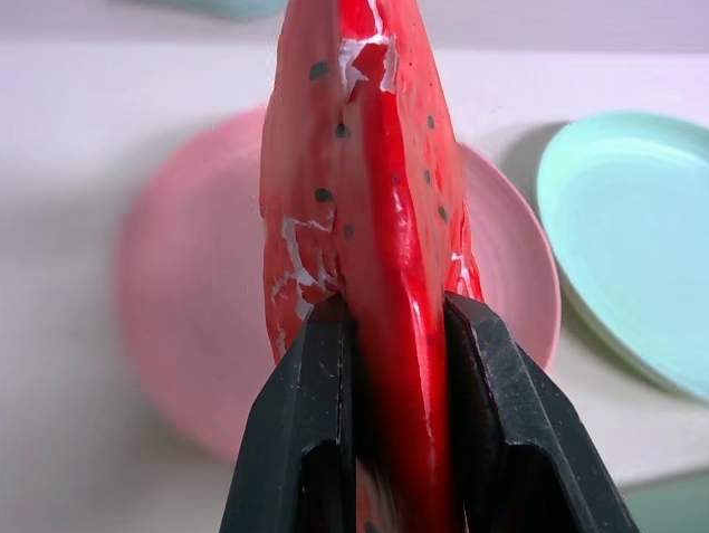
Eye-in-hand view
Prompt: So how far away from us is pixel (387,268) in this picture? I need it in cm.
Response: about 6.7 cm

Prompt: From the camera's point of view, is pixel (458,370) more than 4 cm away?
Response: yes

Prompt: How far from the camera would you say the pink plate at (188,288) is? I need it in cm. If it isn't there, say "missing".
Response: about 19.9 cm

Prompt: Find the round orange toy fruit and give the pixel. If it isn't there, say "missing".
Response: missing

